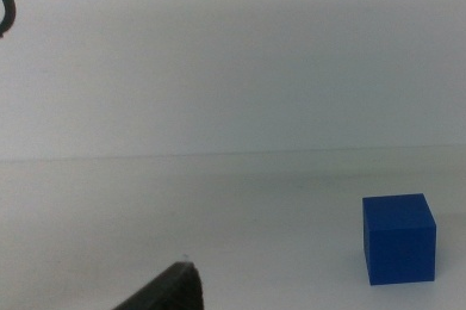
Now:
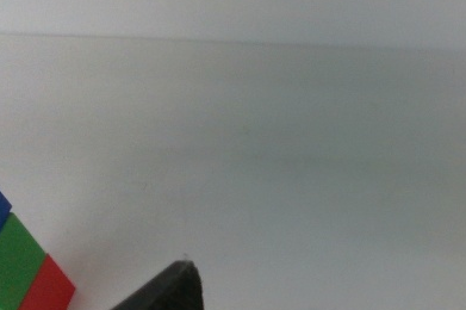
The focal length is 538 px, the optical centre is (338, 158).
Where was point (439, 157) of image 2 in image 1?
hidden
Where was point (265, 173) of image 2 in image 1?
[184, 239]
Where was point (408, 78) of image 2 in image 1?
[328, 160]
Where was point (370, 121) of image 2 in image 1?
[292, 192]
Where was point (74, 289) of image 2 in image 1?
out of view
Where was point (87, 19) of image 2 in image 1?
[10, 138]
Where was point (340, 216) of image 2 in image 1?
[263, 264]
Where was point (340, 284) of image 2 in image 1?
out of view
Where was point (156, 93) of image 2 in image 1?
[74, 188]
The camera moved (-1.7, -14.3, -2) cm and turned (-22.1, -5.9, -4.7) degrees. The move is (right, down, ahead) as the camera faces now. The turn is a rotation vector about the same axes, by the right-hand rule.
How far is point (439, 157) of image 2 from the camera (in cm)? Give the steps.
Match in image 1: hidden, so can't triangulate
Estimated depth ≈ 51.9 cm
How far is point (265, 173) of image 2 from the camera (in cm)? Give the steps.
Match in image 1: (184, 239)
Lens distortion: small
Corrected for the turn = (184, 239) rotated by (22.1, 5.9, 4.7) degrees = (243, 18)
Parallax in y = 18 − 173 = -155 px
Pixels from centre = 18 − 158 = -140 px
Depth = (focal length × move down − pixels from centre × move ahead) ÷ parallax = (538 × (-14.3) − (-140) × (-2)) ÷ (-155) = (-7693.4 − 280) ÷ (-155) = -7973.4 ÷ (-155) = 51.4 cm
